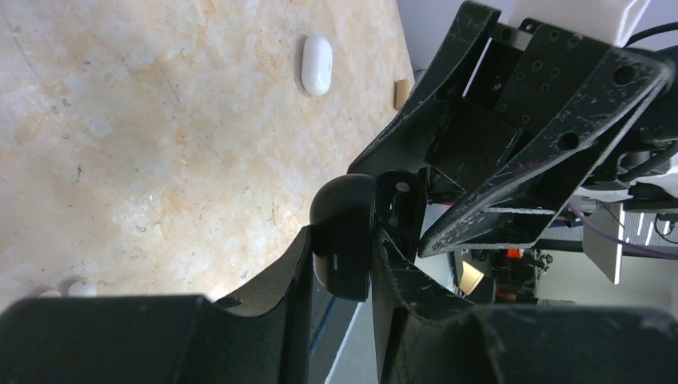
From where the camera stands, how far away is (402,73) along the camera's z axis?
65.3 centimetres

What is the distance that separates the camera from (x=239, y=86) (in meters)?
0.309

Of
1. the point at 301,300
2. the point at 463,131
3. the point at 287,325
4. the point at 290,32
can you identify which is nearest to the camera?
the point at 287,325

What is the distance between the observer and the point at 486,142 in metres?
0.200

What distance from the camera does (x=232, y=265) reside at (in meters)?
0.303

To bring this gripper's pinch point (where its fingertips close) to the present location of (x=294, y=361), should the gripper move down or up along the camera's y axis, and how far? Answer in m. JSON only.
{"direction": "down", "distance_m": 0.018}

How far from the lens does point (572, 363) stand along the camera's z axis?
0.030 metres

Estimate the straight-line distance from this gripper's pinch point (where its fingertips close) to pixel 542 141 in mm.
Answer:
98

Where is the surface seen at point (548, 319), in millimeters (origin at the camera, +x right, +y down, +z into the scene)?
(19, 12, 32)

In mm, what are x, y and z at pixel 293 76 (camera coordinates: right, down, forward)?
(-55, -126, 375)

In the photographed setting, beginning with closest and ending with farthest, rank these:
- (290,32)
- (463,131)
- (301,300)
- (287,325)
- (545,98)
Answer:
(287,325), (301,300), (545,98), (463,131), (290,32)

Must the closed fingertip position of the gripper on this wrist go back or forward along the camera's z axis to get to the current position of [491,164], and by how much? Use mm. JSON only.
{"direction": "forward", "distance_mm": 51}

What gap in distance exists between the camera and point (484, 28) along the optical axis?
182 millimetres

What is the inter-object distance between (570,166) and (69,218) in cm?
27.3

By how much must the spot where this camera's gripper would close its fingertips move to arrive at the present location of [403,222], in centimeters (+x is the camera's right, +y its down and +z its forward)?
(2.5, -0.6, 0.0)

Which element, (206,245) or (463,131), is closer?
(463,131)

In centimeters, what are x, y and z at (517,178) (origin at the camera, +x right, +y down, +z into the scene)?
(7.7, -0.6, 15.3)

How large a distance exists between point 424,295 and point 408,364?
1.8cm

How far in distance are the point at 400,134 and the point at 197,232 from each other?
18.0cm

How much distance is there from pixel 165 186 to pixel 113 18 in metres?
0.112

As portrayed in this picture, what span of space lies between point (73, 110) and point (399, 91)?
511 millimetres

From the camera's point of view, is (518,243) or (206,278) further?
(206,278)

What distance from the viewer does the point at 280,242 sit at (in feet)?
1.176

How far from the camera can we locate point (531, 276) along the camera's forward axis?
5383mm

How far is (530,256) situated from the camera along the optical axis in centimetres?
574.9

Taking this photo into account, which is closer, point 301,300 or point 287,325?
point 287,325

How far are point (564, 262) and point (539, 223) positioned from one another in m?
6.229
